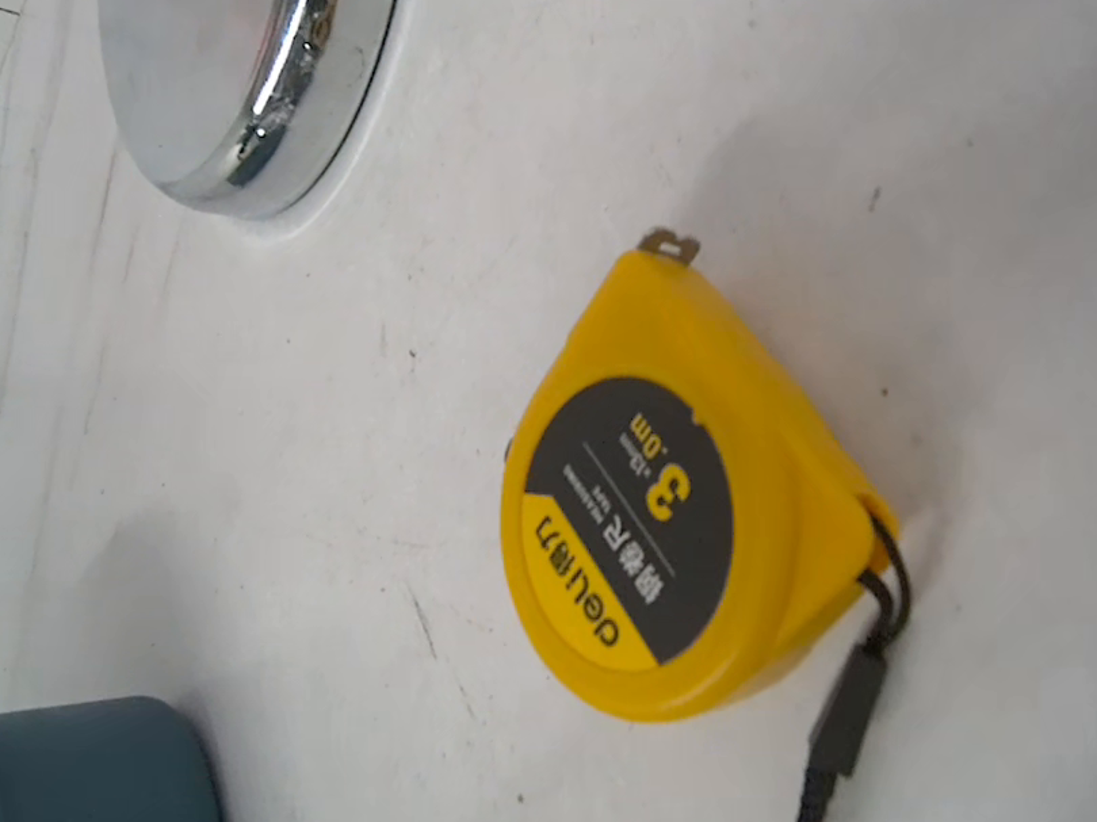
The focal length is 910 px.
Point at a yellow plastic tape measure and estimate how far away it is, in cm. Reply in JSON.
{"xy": [691, 545], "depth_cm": 12.3}
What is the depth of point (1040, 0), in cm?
11.4
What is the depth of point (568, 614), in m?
0.138
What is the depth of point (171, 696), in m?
0.326
